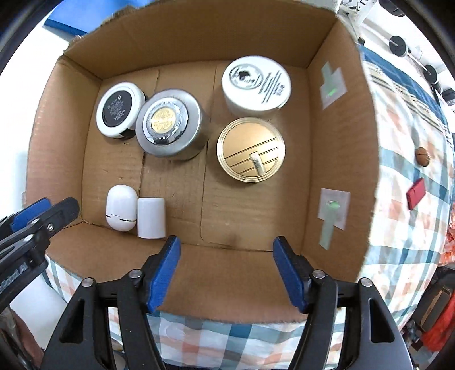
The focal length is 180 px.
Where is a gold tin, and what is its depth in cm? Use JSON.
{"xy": [250, 147], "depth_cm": 15.9}
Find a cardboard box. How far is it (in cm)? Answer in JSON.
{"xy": [181, 44], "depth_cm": 15.3}
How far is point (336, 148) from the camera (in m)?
0.129
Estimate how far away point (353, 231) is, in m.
0.099
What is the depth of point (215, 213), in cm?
19.6
